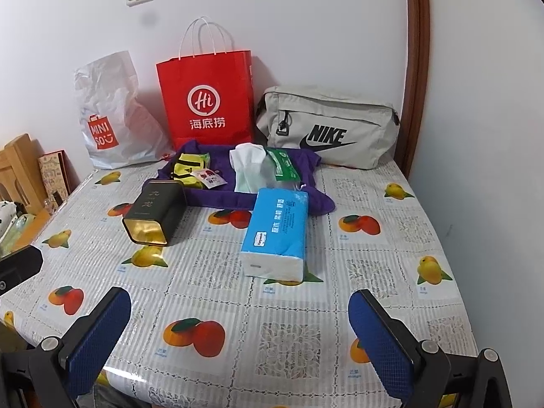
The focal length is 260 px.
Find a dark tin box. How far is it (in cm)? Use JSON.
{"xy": [154, 216], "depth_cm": 41.0}
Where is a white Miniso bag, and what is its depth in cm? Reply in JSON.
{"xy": [114, 116], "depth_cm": 56.1}
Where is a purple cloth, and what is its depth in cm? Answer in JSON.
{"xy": [218, 200], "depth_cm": 50.2}
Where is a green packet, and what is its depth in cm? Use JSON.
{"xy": [283, 164], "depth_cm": 52.9}
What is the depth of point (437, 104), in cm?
50.7
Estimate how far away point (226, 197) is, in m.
0.495
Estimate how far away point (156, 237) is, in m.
0.433
